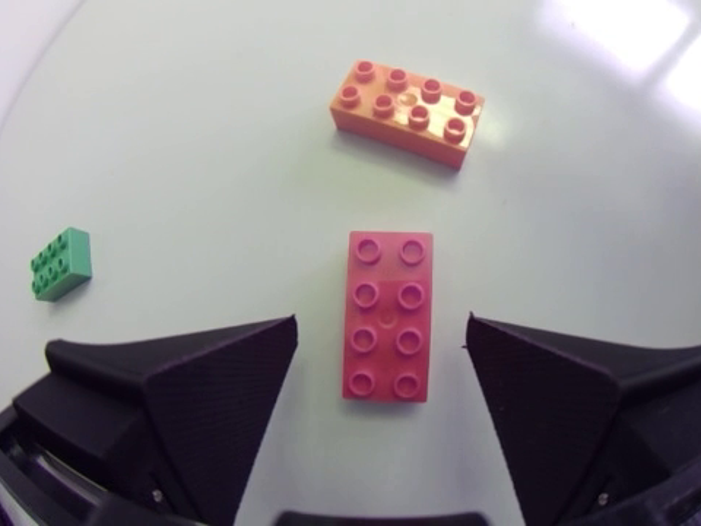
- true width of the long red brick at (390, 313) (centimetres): 3.0
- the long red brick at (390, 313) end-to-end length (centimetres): 6.2
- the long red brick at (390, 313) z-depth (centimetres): 11.5
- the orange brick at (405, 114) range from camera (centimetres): 13.3
